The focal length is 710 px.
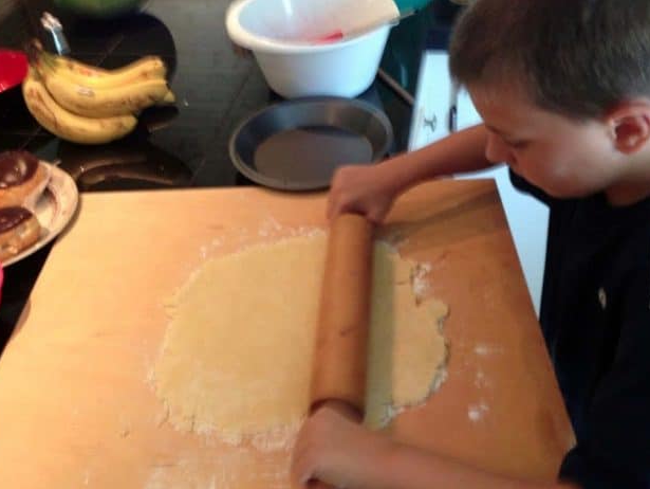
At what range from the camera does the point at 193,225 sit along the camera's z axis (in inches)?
40.5

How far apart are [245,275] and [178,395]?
7.7 inches

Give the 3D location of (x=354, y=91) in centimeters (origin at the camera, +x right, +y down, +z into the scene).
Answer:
(5, -27, 123)

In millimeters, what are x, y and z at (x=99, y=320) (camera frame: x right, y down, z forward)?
(-284, 96, 906)

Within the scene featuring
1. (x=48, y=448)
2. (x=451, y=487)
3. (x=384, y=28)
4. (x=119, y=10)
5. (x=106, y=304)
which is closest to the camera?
(x=451, y=487)

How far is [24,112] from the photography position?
1310mm

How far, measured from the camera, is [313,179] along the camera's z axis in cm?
110

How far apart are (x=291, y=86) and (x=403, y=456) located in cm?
74

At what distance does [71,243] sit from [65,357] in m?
0.21

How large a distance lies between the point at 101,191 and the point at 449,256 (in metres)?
0.56

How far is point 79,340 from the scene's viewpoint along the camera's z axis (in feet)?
2.90

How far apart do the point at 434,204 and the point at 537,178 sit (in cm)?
32

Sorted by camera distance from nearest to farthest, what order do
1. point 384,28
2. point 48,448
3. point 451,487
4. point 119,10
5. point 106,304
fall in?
point 451,487 → point 48,448 → point 106,304 → point 384,28 → point 119,10

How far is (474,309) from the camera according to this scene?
0.85 m

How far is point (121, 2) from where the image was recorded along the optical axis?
4.92ft

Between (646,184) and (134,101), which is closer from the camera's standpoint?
(646,184)

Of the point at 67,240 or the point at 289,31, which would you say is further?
the point at 289,31

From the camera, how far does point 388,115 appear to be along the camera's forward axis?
121 centimetres

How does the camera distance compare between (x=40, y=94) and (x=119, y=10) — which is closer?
(x=40, y=94)

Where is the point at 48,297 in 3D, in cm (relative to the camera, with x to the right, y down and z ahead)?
(-36, 7, 95)

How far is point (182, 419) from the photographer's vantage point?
2.55 ft

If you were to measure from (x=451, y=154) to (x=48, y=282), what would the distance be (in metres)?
0.58

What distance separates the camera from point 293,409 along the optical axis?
2.54ft
